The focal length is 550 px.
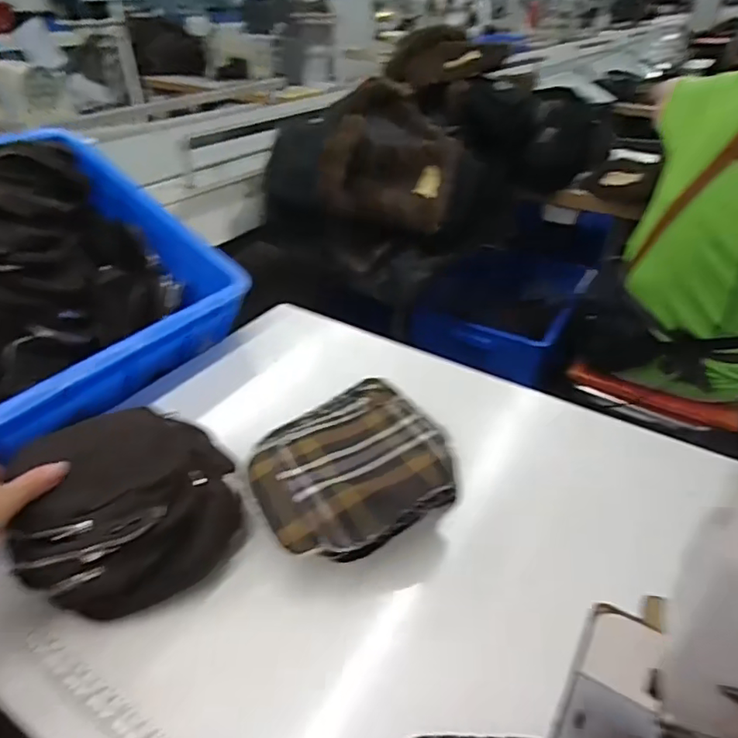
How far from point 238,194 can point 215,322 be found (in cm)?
55.9

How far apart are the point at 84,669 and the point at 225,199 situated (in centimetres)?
95.6

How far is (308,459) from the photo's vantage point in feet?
1.568

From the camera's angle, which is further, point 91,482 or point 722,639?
point 91,482

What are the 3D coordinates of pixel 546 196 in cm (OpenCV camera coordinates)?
(43.0, -41.7, 133.3)

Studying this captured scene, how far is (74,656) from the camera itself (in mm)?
387

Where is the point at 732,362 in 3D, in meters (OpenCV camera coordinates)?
(0.638, -0.012, 0.967)

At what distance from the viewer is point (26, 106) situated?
1.572m

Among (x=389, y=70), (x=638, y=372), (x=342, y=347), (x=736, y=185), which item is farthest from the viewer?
(x=389, y=70)

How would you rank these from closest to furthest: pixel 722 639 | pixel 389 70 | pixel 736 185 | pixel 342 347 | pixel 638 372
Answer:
pixel 722 639, pixel 342 347, pixel 736 185, pixel 638 372, pixel 389 70

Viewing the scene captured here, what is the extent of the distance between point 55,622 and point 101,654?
0.043m

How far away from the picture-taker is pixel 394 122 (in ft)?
3.809

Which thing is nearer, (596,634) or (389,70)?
(596,634)

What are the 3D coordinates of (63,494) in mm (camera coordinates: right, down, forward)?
(-243, 99, 438)

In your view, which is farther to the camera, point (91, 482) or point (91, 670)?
point (91, 482)

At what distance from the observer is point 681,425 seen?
3.441 feet

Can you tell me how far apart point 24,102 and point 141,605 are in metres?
1.696

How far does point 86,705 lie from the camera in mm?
364

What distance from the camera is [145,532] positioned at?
0.424 metres

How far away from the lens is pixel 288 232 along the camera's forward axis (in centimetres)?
112.7

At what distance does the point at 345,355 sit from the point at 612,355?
2.029ft

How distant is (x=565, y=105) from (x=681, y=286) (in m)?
0.568

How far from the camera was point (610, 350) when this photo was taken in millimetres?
1058
